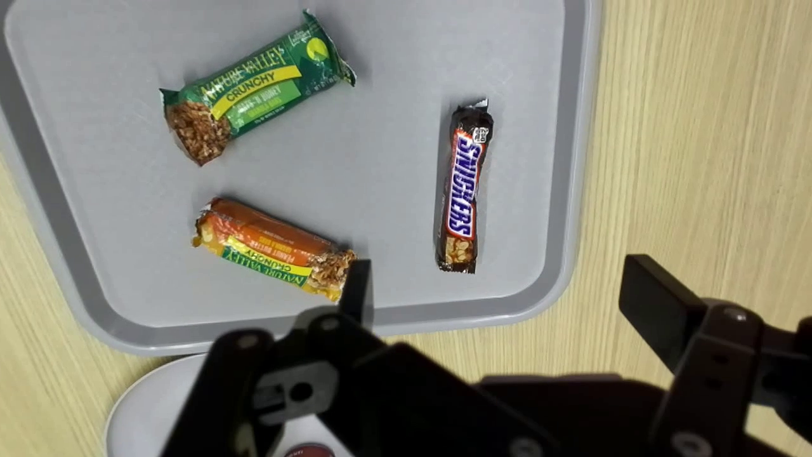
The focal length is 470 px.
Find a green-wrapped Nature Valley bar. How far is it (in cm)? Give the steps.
Pixel: (255, 89)
Edges: (174, 132), (334, 45)
Apparent size = sqrt((334 - 174)**2 + (132 - 45)**2) = 182 px
Physical size ~ 12.3 cm
Depth = focal length * physical size / apparent size = 470 * 12.3 / 182 = 31.8 cm
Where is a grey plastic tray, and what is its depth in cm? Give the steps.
Pixel: (333, 167)
Edges: (16, 177), (582, 177)
Apparent size = 582 - 16 = 566 px
Physical size ~ 41.1 cm
Depth = focal length * physical size / apparent size = 470 * 41.1 / 566 = 34.1 cm
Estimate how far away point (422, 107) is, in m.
0.344
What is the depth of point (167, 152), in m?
0.342
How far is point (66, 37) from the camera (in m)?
0.306
